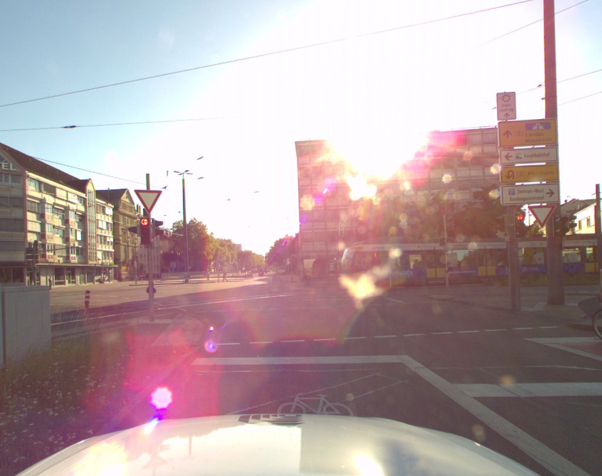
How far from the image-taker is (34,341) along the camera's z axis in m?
5.04

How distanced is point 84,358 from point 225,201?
16.2 m

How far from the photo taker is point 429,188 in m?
56.0

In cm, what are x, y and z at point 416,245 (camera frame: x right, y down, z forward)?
(787, 56, 2775)

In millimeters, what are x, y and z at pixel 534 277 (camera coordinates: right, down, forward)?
(14507, 2529, 25752)

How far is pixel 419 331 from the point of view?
9165 millimetres

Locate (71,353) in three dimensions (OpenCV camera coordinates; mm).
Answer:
(-3058, 1518, 4835)

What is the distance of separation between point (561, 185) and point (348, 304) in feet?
29.0

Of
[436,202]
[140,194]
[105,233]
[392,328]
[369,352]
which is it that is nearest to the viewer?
[369,352]

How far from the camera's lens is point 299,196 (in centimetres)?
5628

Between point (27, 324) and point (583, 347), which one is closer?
point (27, 324)

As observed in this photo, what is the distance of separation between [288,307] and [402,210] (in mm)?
36728

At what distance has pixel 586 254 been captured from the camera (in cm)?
3090

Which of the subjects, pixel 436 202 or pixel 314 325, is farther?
pixel 436 202

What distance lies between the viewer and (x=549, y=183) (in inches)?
539

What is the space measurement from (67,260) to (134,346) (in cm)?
6595

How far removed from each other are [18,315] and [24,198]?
189 feet

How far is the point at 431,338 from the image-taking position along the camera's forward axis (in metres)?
8.27

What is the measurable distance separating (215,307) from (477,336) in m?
10.3

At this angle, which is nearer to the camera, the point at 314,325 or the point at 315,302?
the point at 314,325

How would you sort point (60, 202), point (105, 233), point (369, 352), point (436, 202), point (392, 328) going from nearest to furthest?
point (369, 352) < point (392, 328) < point (436, 202) < point (60, 202) < point (105, 233)

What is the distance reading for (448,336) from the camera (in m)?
8.53

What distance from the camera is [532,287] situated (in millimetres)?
23000
